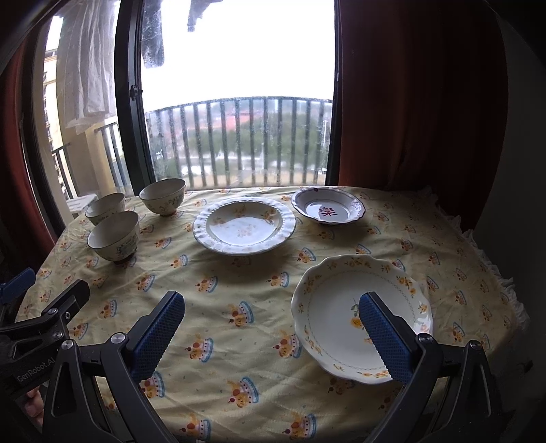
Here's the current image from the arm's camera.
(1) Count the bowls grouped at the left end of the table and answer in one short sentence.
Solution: There are three bowls at the left end of the table.
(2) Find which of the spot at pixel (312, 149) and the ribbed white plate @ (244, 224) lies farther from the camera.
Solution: the spot at pixel (312, 149)
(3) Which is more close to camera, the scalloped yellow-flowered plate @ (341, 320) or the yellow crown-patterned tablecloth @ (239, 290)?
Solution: the scalloped yellow-flowered plate
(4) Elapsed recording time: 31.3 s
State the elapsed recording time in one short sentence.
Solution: The elapsed recording time is 31.3 s.
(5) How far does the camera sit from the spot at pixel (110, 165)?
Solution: about 196.1cm
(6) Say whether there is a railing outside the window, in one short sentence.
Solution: Yes, there is a railing outside the window.
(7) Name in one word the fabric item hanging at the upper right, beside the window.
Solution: Curtain
